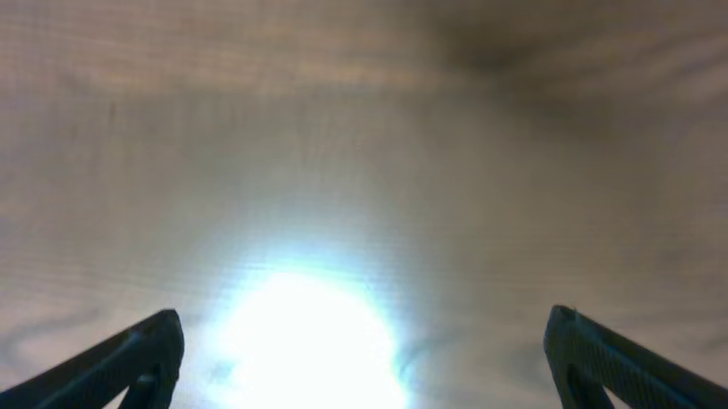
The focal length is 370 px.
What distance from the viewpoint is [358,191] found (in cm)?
27.7

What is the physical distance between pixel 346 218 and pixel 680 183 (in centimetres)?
23.8

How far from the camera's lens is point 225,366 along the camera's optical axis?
295 millimetres

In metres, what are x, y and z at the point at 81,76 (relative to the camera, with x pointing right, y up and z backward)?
(-0.222, 0.100, -0.290)

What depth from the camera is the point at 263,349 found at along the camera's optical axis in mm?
291

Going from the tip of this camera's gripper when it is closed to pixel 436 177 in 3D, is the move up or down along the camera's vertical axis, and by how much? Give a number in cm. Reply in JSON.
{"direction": "up", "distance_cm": 5.3}

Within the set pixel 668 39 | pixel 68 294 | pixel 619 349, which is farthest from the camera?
pixel 68 294

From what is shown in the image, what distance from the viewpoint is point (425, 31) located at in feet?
0.869

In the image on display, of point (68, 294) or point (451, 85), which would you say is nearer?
point (451, 85)

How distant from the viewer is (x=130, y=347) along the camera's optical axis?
0.074 metres

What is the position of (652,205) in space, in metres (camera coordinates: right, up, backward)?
(0.207, -0.002, -0.259)

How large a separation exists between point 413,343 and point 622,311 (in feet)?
0.503

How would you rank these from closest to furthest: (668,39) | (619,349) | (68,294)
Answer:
(619,349)
(668,39)
(68,294)

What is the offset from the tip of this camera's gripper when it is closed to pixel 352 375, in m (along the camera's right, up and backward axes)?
(-0.007, -0.100, -0.192)

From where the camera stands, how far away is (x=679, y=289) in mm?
261

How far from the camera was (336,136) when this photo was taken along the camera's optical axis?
27.6cm

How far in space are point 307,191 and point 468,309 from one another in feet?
0.491

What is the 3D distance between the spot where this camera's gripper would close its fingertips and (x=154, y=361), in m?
0.048

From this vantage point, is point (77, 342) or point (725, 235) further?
point (77, 342)

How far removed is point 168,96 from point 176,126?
0.024m

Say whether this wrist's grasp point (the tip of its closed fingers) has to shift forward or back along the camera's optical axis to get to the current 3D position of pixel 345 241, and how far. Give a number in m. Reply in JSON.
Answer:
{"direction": "forward", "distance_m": 0.186}

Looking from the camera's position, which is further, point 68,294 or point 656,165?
point 68,294

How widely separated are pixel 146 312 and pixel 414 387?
223 mm

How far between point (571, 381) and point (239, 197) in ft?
0.822

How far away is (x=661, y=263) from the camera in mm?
261

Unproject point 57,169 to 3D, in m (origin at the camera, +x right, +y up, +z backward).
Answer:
(-0.247, 0.027, -0.298)

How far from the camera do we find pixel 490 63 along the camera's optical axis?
0.263 metres
